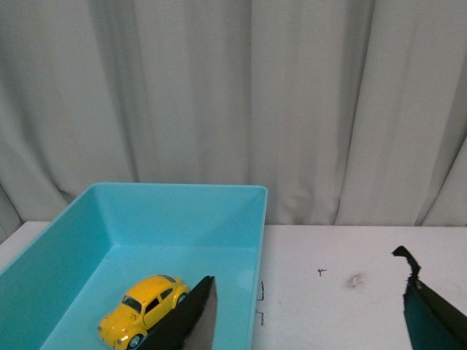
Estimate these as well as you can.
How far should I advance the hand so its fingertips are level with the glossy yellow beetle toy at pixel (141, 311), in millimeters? 188 millimeters from the fingertips.
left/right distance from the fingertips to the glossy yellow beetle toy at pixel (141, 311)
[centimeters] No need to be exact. Looks like 14 centimeters to the left.
